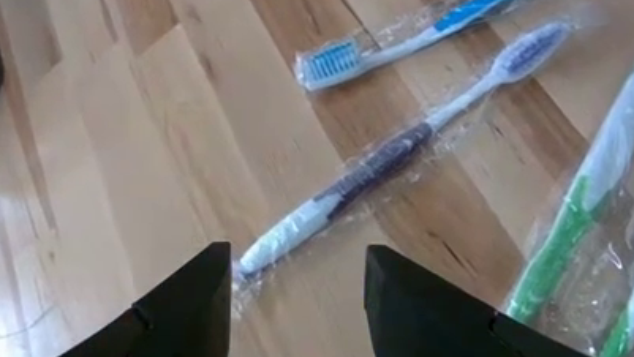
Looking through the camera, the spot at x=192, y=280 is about 83 millimetres away.
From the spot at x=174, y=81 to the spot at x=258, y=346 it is 162 millimetres.
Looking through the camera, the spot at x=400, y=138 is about 239 millimetres away.
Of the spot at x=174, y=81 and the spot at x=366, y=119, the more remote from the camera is the spot at x=174, y=81.
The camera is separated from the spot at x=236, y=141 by 275 millimetres.
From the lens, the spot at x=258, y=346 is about 243 millimetres away.
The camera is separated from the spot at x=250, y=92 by 279 millimetres.
